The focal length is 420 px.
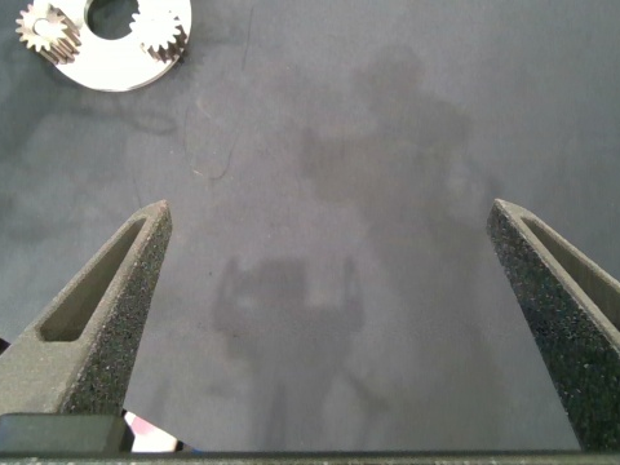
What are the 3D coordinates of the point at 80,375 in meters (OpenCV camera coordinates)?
(-0.040, 0.025, 0.070)

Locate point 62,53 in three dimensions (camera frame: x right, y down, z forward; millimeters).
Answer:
(-216, -157, 355)

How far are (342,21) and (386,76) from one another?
0.066 meters

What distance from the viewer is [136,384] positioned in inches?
14.34

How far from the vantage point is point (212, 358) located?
37.0 cm

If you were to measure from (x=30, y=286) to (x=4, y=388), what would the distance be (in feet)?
1.163

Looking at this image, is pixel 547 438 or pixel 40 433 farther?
pixel 547 438

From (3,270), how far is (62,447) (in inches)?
15.02

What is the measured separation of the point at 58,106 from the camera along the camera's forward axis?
14.46 inches

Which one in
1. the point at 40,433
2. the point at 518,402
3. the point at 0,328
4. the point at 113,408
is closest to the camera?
the point at 40,433

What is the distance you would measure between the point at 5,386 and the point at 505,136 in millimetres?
418

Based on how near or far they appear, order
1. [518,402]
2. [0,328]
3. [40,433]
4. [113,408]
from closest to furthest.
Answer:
[40,433]
[113,408]
[0,328]
[518,402]

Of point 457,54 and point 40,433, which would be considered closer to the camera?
point 40,433

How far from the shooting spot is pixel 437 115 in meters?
0.392

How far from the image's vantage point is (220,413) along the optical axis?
369 mm

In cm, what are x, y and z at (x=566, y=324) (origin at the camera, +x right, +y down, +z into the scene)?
(5.5, 2.0, 9.2)

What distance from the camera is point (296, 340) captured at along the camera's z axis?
0.376m

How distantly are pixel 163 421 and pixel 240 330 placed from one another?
0.348 feet

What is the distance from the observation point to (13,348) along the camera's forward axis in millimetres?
73

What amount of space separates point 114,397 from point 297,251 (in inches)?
11.66

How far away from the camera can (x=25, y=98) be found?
365mm

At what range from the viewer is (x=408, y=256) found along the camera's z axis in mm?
386
